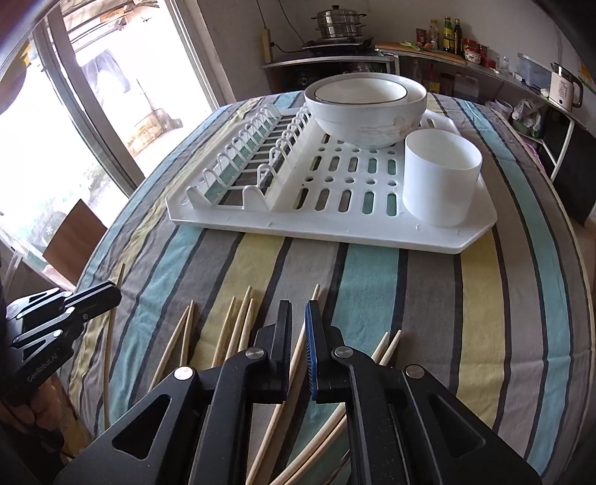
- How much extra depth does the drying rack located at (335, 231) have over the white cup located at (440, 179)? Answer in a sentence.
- Along the optical axis, the drying rack located at (335, 231) is offset behind the white cup located at (440, 179) by 0.053 meters.
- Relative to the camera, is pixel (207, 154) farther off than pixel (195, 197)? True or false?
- True
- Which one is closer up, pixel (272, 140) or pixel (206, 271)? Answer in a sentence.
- Between pixel (206, 271) and pixel (272, 140), the nearer to the camera turns out to be pixel (206, 271).
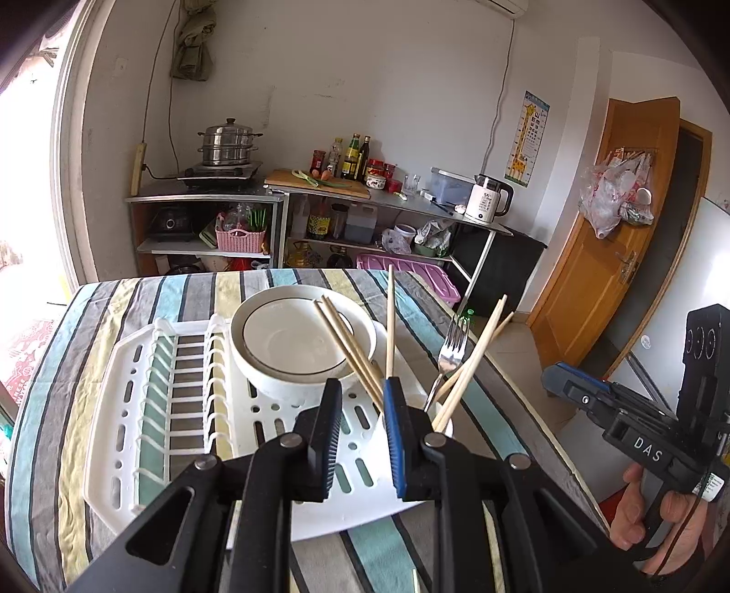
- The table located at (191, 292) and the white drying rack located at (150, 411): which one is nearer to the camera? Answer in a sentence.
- Comparing the table located at (191, 292) and the white drying rack located at (150, 411), the smaller distance from the camera belongs to the white drying rack.
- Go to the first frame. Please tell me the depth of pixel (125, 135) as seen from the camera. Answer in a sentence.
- Relative to the camera, pixel (125, 135) sits at a depth of 2.357 meters.
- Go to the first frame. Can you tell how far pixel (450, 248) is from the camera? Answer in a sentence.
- The distance between the camera and pixel (450, 248) comes out to 0.148 meters.
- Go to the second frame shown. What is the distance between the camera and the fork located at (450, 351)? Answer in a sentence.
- Relative to the camera, the fork located at (450, 351) sits at a depth of 0.255 meters.
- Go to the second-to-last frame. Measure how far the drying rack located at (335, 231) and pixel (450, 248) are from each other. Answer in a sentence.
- A string stretched from the drying rack located at (335, 231) to pixel (450, 248) would measure 0.096 meters.
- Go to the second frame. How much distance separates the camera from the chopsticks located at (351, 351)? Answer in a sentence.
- The camera sees the chopsticks located at (351, 351) at a depth of 0.209 meters.
